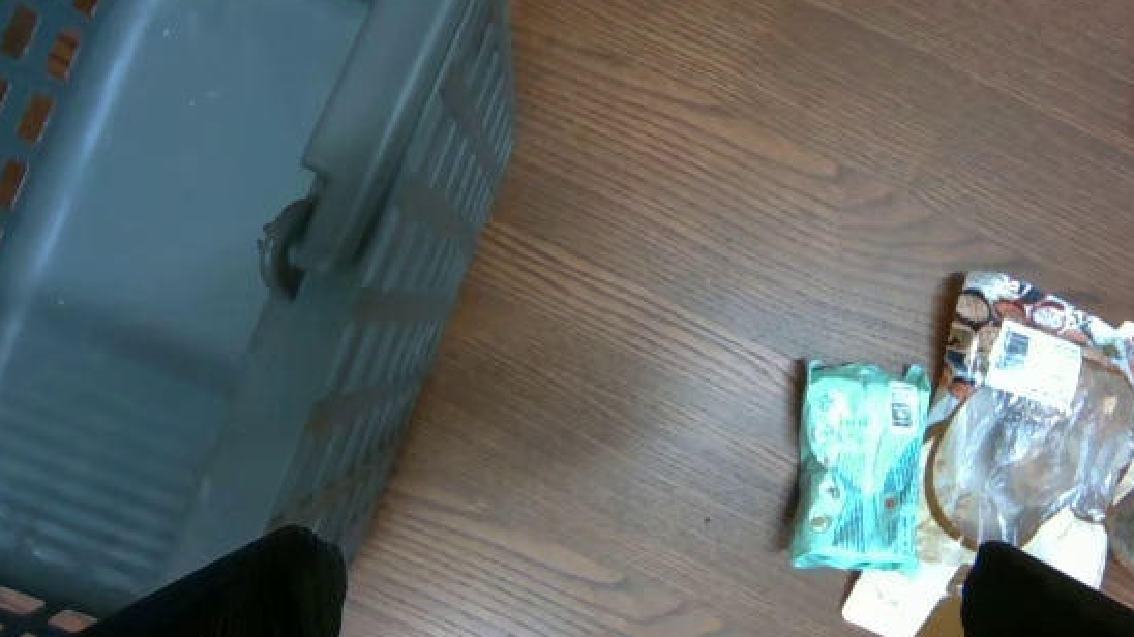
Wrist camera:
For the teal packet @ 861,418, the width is 7 cm.
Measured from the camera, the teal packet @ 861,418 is 39 cm away.
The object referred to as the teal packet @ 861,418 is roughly 12 cm long.
